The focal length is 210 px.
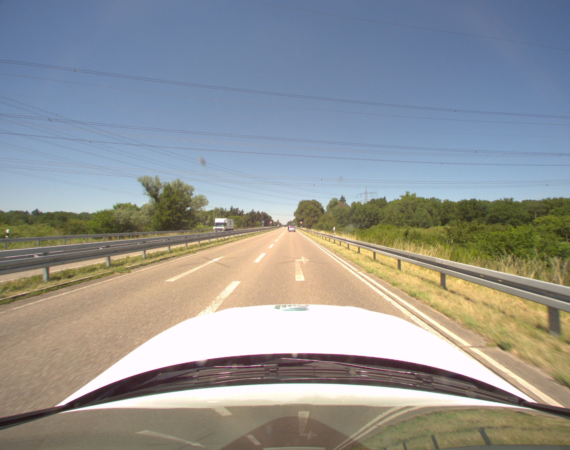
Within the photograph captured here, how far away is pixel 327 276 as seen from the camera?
648 centimetres

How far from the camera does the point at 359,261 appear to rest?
8548mm

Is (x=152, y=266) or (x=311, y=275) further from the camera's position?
(x=152, y=266)

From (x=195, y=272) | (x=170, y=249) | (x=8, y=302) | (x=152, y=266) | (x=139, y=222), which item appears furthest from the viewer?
(x=139, y=222)

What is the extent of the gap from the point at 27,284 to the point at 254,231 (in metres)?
33.0

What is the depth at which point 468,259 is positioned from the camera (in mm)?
9199

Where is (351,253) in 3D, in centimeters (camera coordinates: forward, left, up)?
(1069, -311, -148)

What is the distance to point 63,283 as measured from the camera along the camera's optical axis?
5603 mm

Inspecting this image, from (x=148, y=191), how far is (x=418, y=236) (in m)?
59.2

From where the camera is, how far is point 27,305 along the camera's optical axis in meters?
4.30

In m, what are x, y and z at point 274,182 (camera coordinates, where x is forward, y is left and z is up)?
(46.22, 3.13, 8.87)

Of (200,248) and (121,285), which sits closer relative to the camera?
(121,285)

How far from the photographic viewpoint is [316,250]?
1307 cm

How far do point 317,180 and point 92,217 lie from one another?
46665 millimetres

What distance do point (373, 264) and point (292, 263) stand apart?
303cm

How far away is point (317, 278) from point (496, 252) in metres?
11.2

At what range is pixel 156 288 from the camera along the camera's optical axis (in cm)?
528

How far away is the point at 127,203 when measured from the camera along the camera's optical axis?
61630 mm

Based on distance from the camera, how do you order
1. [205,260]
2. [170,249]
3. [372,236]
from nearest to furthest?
[205,260], [170,249], [372,236]

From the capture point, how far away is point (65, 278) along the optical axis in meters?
6.13

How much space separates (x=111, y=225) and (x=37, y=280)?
49288 mm

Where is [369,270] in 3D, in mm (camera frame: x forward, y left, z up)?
(6872, -2594, -1476)
